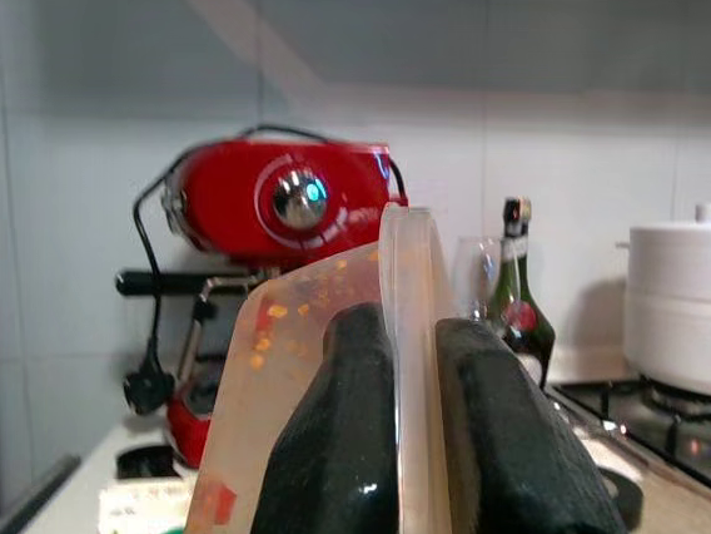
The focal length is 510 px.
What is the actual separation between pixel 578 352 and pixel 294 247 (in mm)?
443

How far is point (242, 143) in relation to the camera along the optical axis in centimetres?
40.5

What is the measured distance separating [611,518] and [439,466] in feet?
0.075

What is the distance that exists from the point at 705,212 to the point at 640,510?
1.149 ft

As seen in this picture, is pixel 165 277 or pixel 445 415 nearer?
pixel 445 415

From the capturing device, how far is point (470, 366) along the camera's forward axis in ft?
0.246

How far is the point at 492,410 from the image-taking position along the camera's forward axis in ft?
0.215

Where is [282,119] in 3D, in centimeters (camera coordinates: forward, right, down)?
(58.3, -8.2, -16.5)

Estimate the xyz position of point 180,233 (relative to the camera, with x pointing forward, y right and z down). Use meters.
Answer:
(0.429, -0.144, -0.027)

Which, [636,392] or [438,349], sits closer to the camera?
[438,349]

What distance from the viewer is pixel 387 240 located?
0.376ft

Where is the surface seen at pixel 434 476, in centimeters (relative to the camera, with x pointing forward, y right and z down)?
(7.1, 1.1, 3.0)

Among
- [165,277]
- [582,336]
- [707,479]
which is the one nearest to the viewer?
[707,479]

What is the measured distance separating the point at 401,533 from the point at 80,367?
588 millimetres

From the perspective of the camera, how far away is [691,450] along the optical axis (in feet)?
1.416

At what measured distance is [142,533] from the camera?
0.627 feet

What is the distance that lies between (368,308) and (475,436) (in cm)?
3.8

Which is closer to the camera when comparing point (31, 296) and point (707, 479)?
point (707, 479)

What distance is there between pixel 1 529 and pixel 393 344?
0.470 meters

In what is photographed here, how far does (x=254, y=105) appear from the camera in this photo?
1.888 feet

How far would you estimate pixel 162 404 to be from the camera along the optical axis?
0.464m

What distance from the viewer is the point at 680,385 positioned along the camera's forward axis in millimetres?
497

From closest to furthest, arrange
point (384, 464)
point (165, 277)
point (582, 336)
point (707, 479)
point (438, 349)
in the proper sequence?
1. point (384, 464)
2. point (438, 349)
3. point (707, 479)
4. point (165, 277)
5. point (582, 336)
